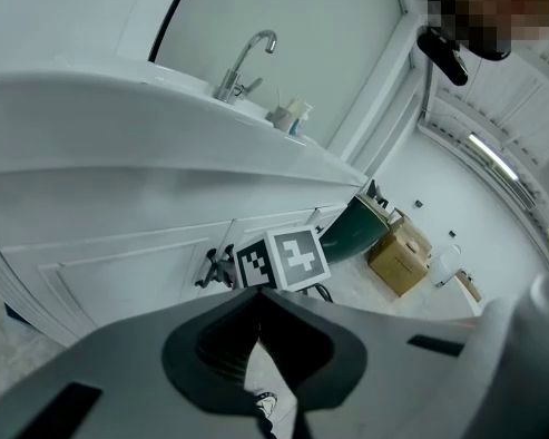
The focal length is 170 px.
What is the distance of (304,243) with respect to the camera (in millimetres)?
183

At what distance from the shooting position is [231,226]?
26.2 centimetres

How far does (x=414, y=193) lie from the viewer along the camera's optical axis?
3.554 meters

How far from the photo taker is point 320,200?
448mm

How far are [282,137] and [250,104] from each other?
0.606 meters

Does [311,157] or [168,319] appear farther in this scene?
[311,157]

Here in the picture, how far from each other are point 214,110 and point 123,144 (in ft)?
0.196

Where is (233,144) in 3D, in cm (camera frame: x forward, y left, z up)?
(12.2, 3.2, 5.9)

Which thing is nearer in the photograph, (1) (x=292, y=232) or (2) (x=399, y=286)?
(1) (x=292, y=232)

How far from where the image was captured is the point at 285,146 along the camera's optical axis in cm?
16.8

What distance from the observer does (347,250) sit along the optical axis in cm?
116.6

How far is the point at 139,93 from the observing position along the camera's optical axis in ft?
0.181

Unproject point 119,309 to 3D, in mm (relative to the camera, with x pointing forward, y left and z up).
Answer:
(209, 266, -165)

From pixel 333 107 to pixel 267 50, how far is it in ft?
3.637

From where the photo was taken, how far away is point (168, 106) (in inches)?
2.78

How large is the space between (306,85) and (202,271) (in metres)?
1.148

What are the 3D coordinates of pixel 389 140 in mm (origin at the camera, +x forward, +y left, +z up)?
(2616, -2124, 1389)

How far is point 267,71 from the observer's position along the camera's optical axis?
663 mm

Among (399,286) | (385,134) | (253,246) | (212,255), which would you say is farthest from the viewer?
(385,134)

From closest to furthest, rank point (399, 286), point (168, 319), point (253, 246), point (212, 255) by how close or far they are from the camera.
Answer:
point (168, 319) → point (253, 246) → point (212, 255) → point (399, 286)

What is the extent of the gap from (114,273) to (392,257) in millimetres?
2272

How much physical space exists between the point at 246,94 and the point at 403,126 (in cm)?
334.9
